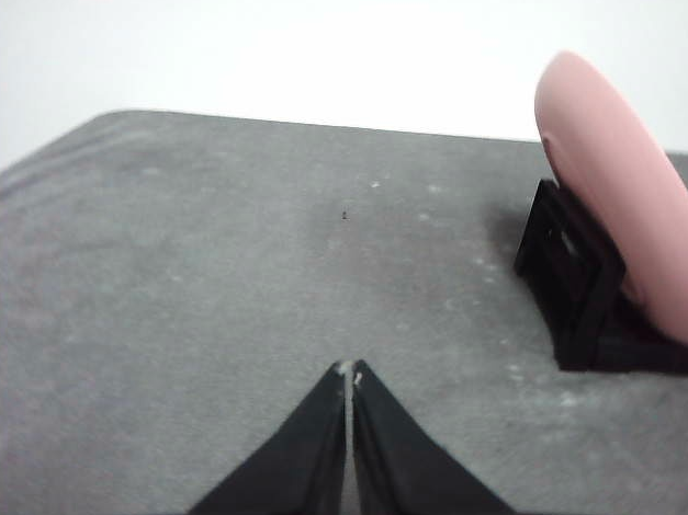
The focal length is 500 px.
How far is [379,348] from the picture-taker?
12.45 inches

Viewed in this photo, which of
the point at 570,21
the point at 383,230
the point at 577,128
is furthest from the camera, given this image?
the point at 570,21

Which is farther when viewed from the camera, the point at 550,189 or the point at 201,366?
the point at 550,189

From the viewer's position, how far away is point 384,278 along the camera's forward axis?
384 mm

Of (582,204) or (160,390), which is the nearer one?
(160,390)

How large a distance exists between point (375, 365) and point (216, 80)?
54.6 centimetres

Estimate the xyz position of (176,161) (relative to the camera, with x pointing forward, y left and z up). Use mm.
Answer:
(557, 186, 107)

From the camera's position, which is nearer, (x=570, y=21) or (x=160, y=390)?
(x=160, y=390)

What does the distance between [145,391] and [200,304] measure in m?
0.081

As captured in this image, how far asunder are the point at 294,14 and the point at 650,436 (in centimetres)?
61.3

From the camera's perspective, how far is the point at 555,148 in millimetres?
298

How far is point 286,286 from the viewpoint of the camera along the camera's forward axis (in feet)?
1.204

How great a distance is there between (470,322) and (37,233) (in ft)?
1.132

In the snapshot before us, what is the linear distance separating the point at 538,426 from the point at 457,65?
1.767ft

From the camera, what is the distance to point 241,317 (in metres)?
0.334

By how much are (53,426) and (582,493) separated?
0.859 feet

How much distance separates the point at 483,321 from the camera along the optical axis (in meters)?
0.348

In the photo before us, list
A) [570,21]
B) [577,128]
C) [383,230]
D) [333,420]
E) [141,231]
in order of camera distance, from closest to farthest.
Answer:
1. [333,420]
2. [577,128]
3. [141,231]
4. [383,230]
5. [570,21]

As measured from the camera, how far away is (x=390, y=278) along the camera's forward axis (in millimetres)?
385

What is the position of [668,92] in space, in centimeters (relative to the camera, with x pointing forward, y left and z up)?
(67.7, -44.3, 22.6)

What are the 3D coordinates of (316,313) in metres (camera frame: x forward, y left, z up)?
(0.343, 0.019, -0.039)

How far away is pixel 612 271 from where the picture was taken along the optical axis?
0.892 feet

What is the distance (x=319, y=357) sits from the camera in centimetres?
30.6
